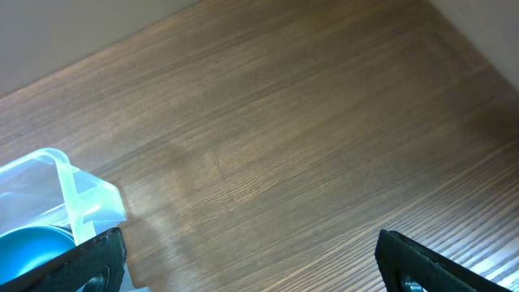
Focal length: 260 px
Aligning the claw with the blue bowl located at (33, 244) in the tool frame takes 30.2 centimeters to the left and 19.6 centimeters down.
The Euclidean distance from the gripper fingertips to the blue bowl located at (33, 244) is 40.7 centimeters.
